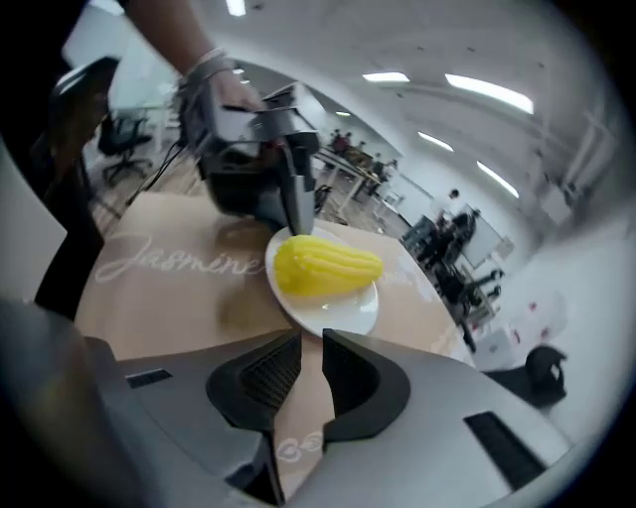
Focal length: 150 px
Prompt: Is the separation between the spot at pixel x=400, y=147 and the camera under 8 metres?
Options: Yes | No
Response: Yes

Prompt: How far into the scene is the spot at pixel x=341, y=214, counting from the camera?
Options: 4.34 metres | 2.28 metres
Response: 2.28 metres

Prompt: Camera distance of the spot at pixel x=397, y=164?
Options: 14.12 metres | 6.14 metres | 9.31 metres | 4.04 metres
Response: 4.04 metres

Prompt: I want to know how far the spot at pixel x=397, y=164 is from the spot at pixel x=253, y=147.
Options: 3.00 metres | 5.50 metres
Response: 5.50 metres

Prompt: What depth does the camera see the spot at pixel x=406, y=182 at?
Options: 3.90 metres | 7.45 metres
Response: 3.90 metres

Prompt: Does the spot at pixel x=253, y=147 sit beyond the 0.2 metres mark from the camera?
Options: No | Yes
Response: No

